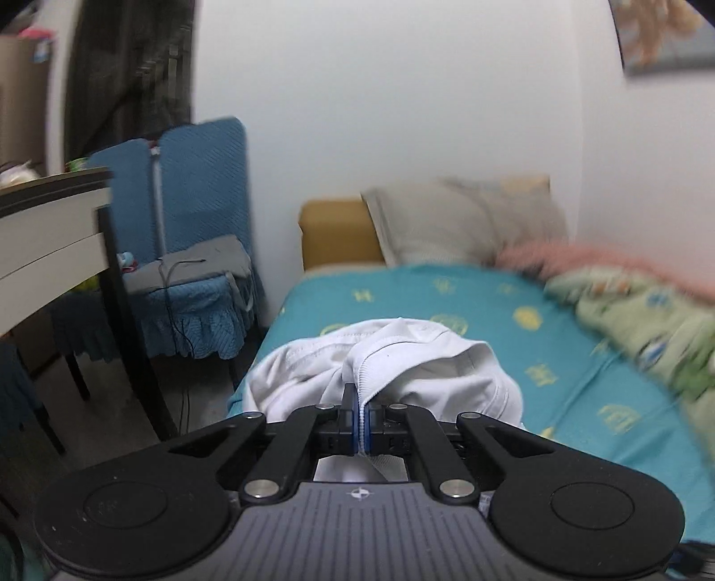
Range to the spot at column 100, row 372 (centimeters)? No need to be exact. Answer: Close to 109 cm.
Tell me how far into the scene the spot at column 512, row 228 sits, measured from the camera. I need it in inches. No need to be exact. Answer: Somewhere near 36 in.
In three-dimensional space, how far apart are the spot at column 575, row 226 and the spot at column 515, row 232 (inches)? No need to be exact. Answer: My estimate is 19 in.
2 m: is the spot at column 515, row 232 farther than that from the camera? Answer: No
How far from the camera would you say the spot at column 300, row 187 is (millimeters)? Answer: About 1103 mm from the camera.
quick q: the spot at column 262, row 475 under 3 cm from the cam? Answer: No
